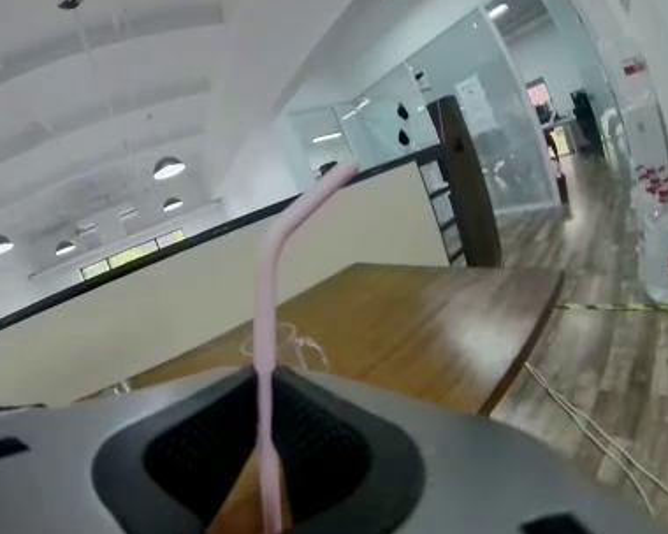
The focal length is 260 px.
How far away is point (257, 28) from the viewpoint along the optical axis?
80.38 inches

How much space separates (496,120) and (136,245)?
617.8 centimetres

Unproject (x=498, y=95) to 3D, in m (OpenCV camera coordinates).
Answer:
(1.995, -1.870, 2.574)

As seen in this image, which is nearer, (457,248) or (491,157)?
(457,248)

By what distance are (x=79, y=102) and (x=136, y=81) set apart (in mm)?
831

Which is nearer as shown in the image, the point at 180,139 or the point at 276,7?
the point at 276,7

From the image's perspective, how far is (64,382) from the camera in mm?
448

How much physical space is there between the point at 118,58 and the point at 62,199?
125.44 inches

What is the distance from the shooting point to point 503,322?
369mm

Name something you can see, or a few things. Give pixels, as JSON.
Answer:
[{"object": "pink straw", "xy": [264, 389]}]

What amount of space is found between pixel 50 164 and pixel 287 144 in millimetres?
3877

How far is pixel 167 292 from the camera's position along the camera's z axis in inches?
23.77

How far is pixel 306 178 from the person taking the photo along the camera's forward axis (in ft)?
11.545

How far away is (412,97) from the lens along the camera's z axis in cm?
336.0

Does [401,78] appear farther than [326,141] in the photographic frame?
No

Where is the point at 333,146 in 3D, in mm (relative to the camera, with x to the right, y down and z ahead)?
(40, -1906, 3993)

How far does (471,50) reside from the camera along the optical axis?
2.459 m

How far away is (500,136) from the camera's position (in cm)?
280.7
